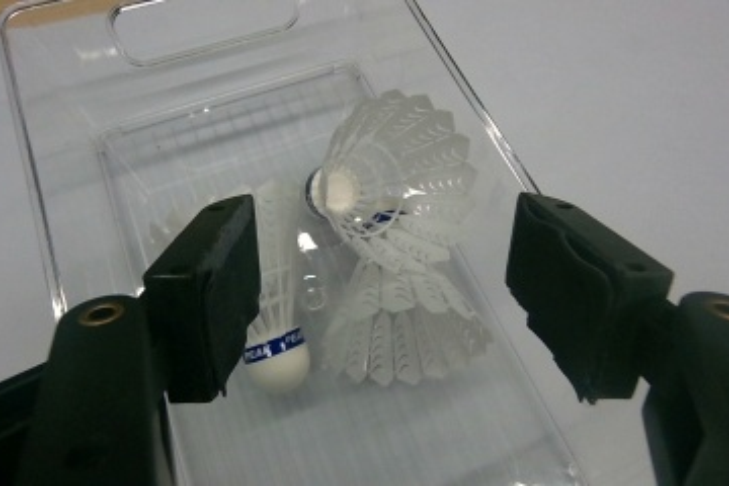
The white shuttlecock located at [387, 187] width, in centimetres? 6 centimetres.
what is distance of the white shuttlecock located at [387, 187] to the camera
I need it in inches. 7 inches.
